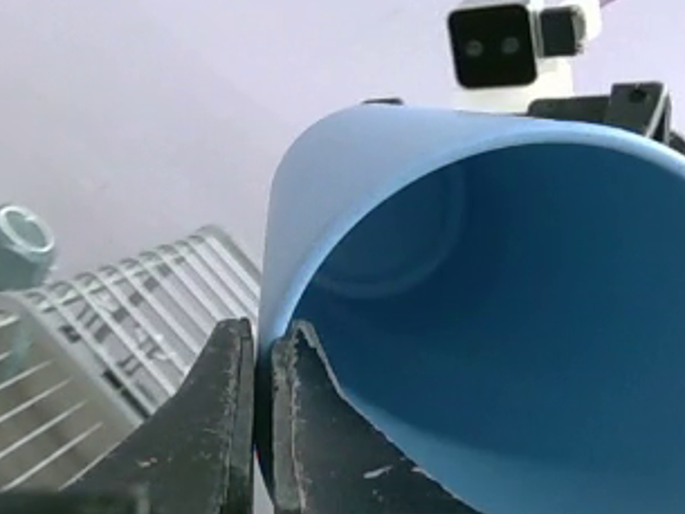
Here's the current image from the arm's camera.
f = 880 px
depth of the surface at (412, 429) 19.6 cm
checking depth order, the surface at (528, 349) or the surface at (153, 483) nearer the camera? the surface at (153, 483)
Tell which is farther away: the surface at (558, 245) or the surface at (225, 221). the surface at (225, 221)
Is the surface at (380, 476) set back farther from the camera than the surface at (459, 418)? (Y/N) N
